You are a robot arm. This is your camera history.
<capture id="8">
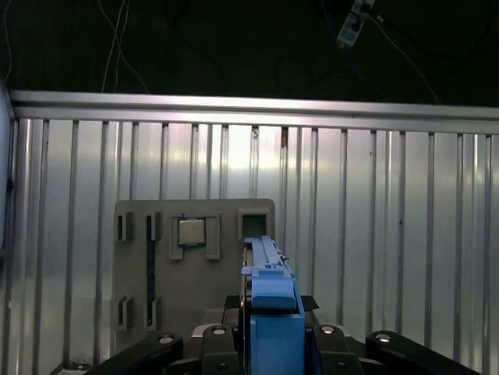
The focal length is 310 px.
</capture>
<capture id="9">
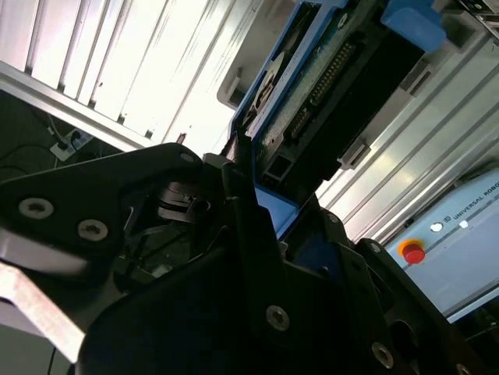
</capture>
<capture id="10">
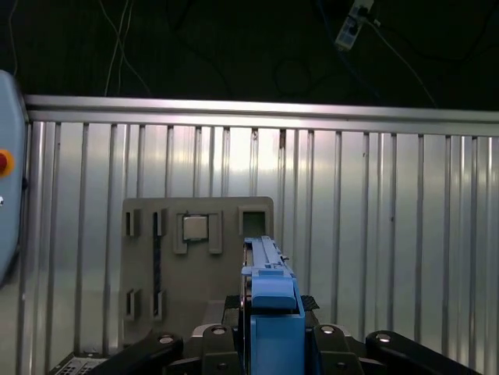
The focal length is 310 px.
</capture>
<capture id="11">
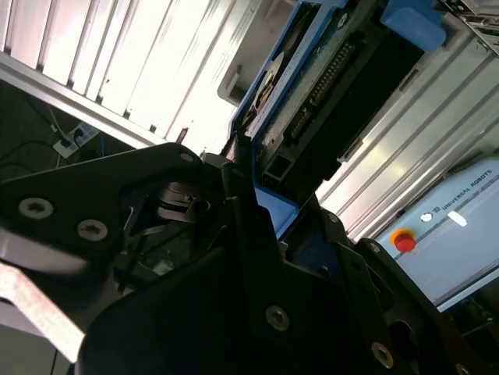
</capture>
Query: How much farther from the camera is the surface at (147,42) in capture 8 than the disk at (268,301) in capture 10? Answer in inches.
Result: 44.1 inches
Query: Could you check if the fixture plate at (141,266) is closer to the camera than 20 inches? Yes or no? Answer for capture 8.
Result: yes
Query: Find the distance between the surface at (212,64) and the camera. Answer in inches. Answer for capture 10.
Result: roughly 49.9 inches
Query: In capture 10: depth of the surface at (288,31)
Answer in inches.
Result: roughly 50.2 inches
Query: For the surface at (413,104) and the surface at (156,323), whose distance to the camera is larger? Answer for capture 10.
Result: the surface at (413,104)
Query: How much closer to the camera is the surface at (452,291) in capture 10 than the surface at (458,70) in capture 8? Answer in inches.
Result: 32.9 inches
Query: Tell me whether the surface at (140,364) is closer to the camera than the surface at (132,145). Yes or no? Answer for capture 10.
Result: yes
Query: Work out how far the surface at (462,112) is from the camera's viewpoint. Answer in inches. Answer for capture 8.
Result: roughly 16.4 inches
